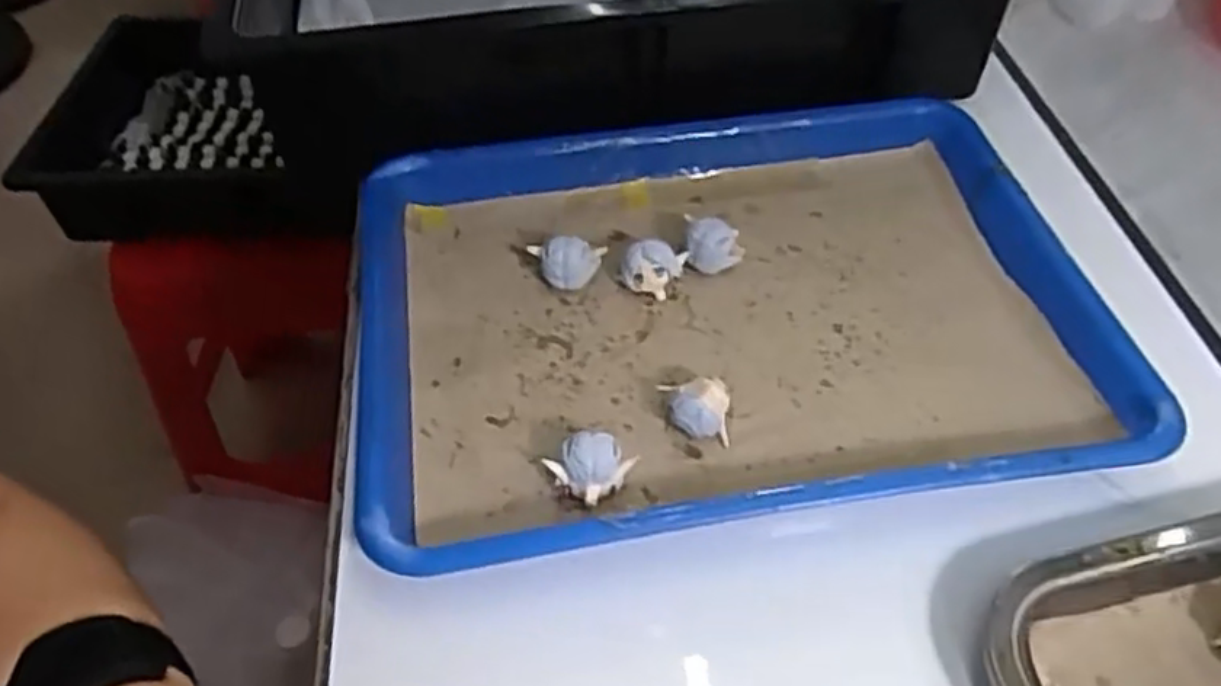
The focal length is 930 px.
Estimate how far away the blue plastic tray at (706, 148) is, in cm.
45.7
